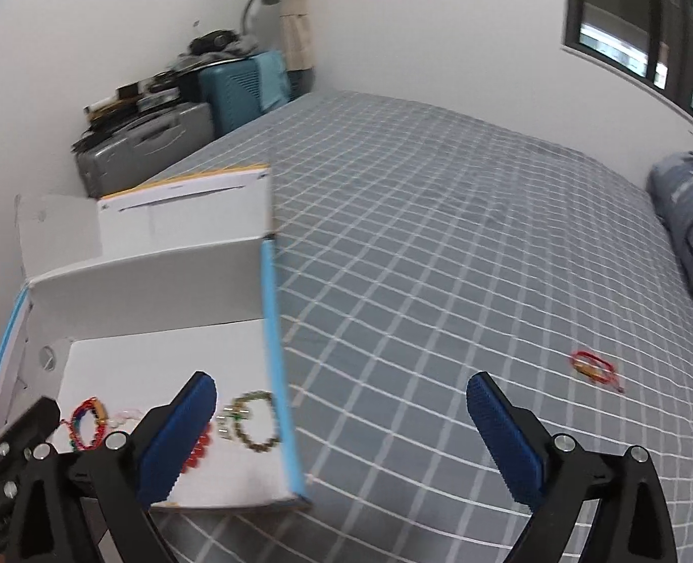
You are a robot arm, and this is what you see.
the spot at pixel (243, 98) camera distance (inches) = 36
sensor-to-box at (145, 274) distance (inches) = 11
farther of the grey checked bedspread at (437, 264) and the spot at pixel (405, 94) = spot at pixel (405, 94)
